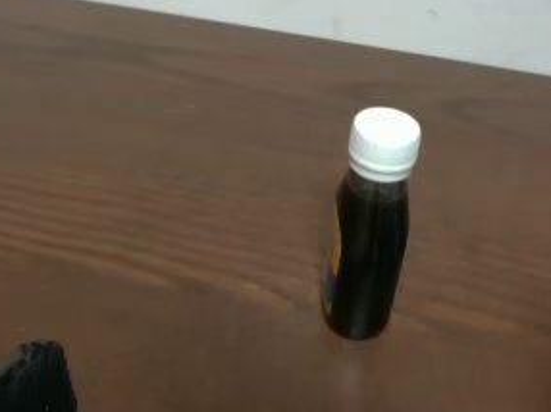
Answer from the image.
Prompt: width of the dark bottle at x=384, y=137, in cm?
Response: roughly 3.2 cm

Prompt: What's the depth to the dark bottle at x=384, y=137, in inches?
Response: 10.2 in.

